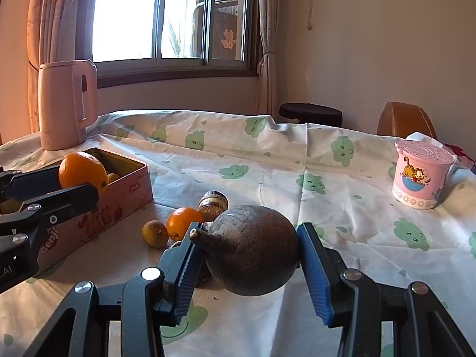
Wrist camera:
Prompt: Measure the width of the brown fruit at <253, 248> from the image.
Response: I'd put it at 4.3 cm.

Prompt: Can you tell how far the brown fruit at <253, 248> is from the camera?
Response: It's about 9.4 cm away.

